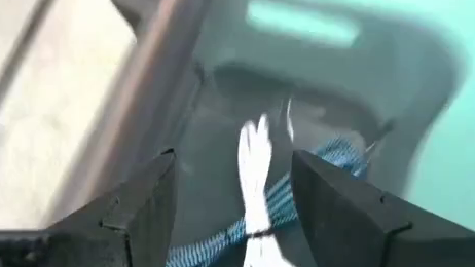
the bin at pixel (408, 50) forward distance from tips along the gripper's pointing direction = 11.4 centimeters
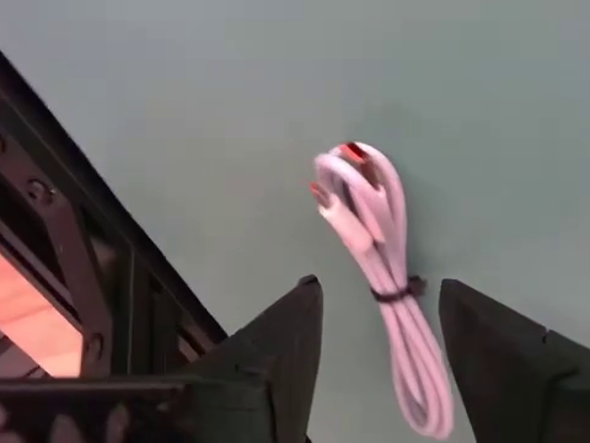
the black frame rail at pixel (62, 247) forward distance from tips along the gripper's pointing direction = 2.7 centimeters
